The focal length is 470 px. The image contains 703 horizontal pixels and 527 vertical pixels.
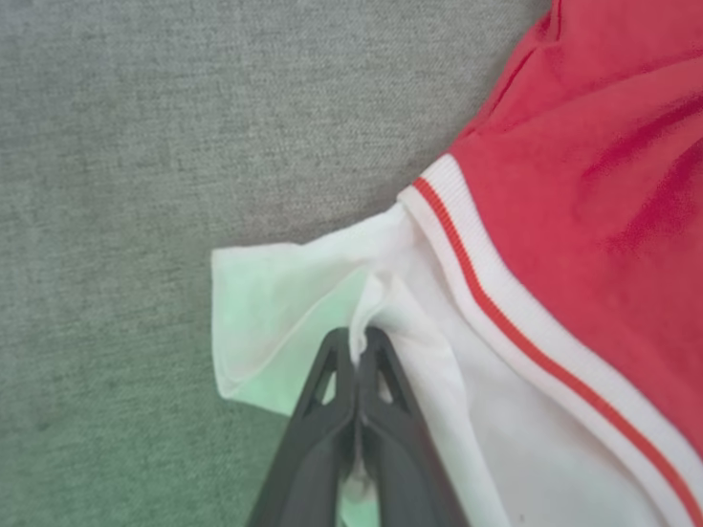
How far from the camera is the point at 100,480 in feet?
0.347

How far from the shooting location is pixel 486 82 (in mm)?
133

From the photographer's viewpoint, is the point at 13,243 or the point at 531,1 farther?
the point at 531,1

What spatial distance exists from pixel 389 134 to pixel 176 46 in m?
0.060

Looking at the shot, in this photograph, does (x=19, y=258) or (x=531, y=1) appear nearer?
(x=19, y=258)

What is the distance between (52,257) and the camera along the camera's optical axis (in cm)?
10.9

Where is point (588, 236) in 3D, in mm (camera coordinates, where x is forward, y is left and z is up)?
(125, -65, 7)

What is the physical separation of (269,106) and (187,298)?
5.3cm

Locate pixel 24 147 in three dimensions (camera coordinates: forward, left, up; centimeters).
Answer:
(11.1, 7.7, 2.7)

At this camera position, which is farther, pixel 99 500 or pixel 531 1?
pixel 531 1

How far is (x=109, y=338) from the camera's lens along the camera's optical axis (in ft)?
0.357

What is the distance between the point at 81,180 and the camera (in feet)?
0.367

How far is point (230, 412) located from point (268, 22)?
102 mm

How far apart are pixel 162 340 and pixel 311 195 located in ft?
0.164

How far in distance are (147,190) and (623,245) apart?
12.6cm

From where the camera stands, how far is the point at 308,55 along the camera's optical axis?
0.126m

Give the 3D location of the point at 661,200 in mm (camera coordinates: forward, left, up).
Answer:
(132, -90, 18)

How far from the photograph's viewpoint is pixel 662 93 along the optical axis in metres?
0.131

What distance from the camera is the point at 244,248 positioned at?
115 mm

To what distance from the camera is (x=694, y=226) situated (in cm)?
12.8

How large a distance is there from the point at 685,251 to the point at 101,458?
0.515 feet
